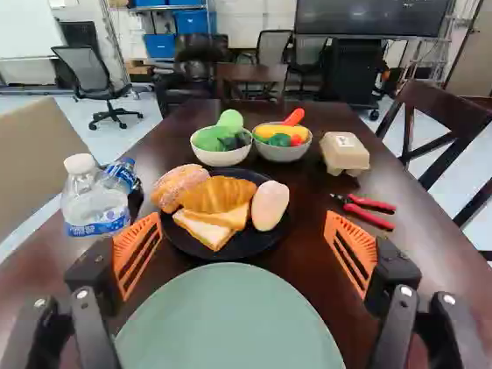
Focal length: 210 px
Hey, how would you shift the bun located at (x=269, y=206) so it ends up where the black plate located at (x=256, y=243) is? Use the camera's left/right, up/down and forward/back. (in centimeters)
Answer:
left 2.2, down 6.0 and back 1.3
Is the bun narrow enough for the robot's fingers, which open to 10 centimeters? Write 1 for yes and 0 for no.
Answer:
1
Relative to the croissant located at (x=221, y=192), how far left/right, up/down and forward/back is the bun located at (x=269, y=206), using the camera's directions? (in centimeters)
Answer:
right 8.3, down 2.6 and forward 1.4
